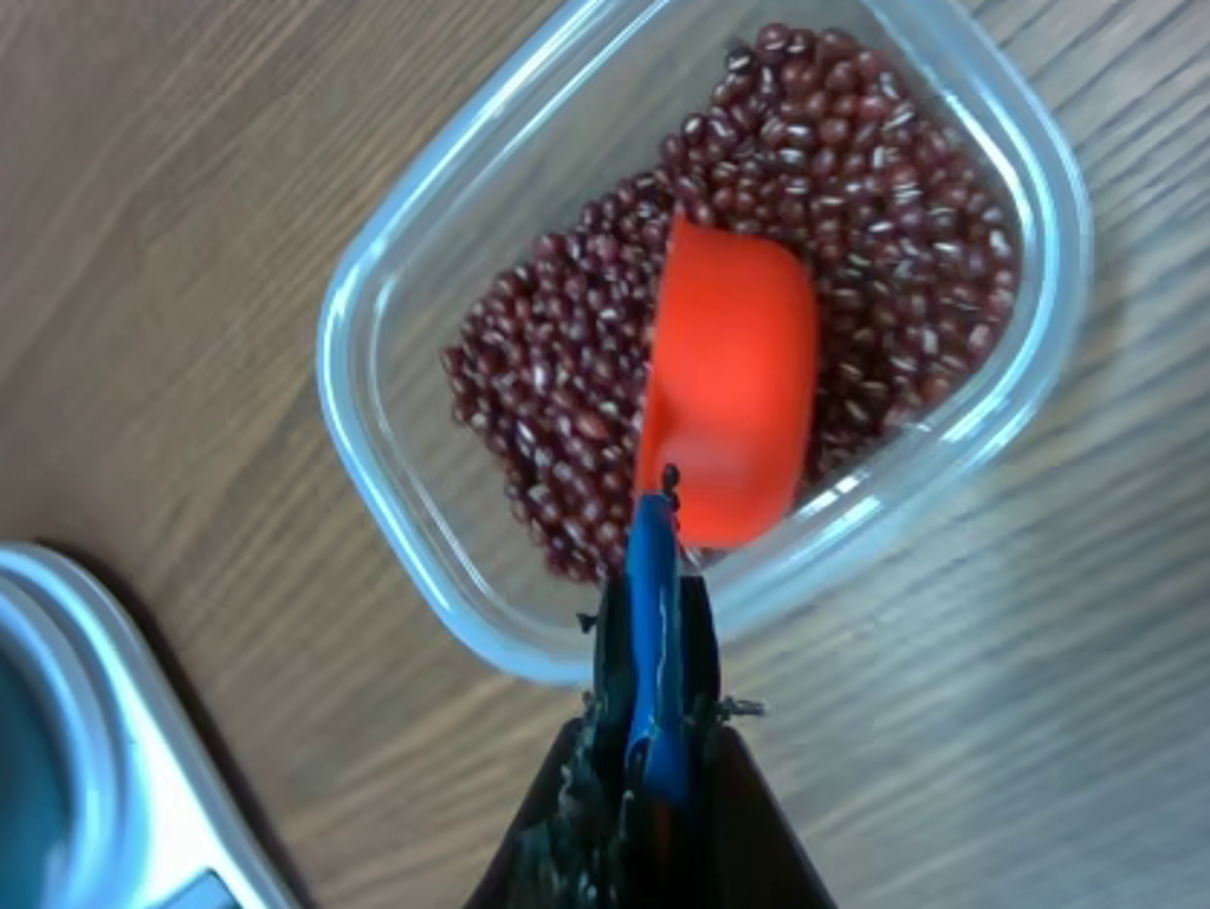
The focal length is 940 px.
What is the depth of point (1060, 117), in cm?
21.9
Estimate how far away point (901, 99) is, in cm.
20.1
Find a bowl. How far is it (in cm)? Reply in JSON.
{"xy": [615, 68], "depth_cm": 19.8}
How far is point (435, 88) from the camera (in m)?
0.288
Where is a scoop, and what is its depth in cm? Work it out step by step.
Position in the image: (730, 389)
Opposite edges: (651, 377), (811, 399)
Size in pixels = √((811 − 651)² + (399 − 377)²) = 162 px
Physical size ≈ 2.9 cm
Depth = focal length × physical size ÷ size in pixels = 940 × 2.9 ÷ 162 = 16.8 cm
